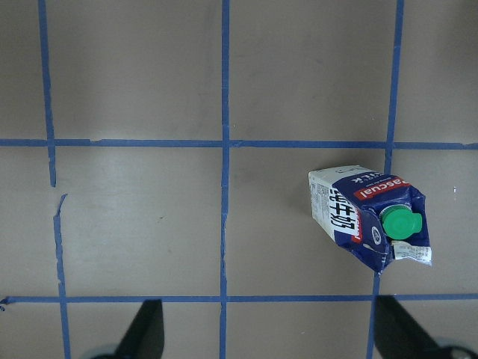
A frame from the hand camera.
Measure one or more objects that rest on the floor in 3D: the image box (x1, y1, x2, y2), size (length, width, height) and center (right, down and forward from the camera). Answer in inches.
- blue and white milk carton: [308, 165, 432, 274], [3.2, 2.9, 7.7], [5.5, 1.2, 16.3] in

